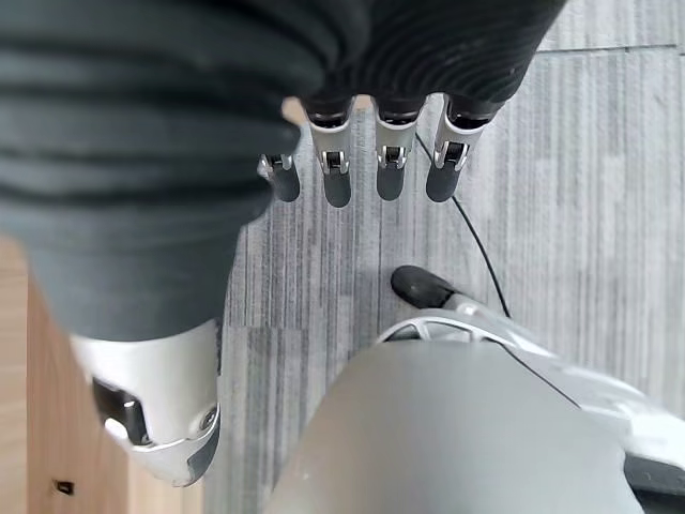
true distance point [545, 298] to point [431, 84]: 60.0 cm
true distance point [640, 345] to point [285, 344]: 59.2 cm
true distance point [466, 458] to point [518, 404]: 5.6 cm
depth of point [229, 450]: 65.7 cm
